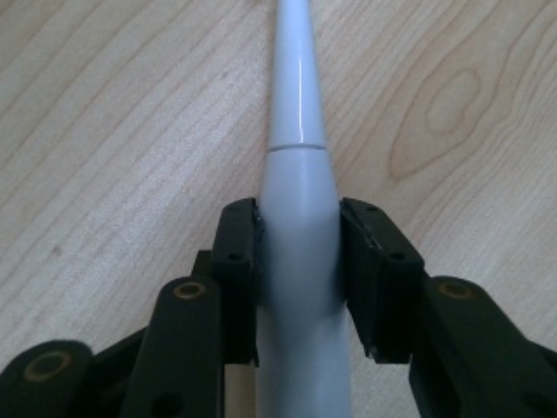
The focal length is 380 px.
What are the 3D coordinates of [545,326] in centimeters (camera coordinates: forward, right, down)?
(12.5, 8.6, 3.8)

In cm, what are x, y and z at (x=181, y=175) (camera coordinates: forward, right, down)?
(11.0, -2.8, -1.0)

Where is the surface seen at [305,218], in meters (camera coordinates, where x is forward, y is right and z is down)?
(0.085, 0.006, 0.002)

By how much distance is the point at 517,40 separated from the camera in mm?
127

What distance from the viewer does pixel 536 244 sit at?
0.126m

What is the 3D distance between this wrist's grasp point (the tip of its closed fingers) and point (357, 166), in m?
0.029

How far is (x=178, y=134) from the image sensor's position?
11.0cm

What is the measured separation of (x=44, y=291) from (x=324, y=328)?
79 millimetres

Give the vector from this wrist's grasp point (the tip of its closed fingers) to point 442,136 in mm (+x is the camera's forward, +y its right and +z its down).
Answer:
(8, 48, -30)

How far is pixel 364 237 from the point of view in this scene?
7.8cm

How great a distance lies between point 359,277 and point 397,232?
12mm

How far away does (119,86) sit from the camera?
108 mm

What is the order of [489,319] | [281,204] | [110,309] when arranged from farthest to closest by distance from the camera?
[110,309], [281,204], [489,319]

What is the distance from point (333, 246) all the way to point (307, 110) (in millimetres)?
32

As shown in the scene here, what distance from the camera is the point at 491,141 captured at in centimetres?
12.4

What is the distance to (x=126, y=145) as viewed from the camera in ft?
0.354

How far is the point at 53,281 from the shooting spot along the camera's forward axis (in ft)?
0.342

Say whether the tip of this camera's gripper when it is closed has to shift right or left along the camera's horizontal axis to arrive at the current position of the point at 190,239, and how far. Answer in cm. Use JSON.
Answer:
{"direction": "left", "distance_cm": 3.0}

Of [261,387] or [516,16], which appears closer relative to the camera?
[261,387]

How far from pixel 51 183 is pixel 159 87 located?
0.136 feet

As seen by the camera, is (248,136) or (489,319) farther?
(248,136)

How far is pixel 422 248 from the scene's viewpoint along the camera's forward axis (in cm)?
12.0

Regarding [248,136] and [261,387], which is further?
[248,136]

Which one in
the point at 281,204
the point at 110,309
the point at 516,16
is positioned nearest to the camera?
the point at 281,204

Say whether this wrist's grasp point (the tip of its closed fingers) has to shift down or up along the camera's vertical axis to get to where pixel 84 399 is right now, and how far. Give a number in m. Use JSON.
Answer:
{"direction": "down", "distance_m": 0.020}

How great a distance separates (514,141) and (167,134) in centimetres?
11.0

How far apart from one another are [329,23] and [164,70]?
0.173ft
